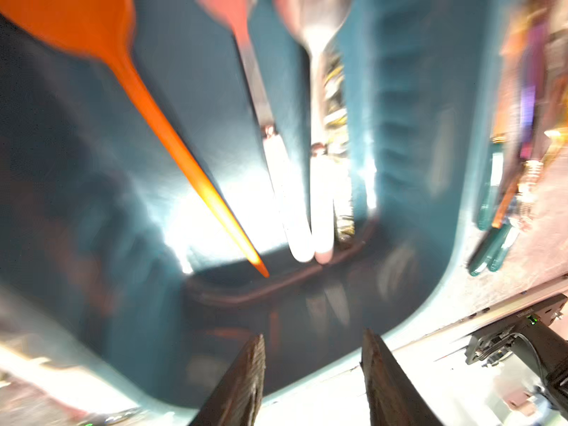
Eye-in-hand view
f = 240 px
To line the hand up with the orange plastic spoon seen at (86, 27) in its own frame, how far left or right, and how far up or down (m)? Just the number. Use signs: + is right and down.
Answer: (-0.081, -0.104)
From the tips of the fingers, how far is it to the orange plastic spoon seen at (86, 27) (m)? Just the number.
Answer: 0.139
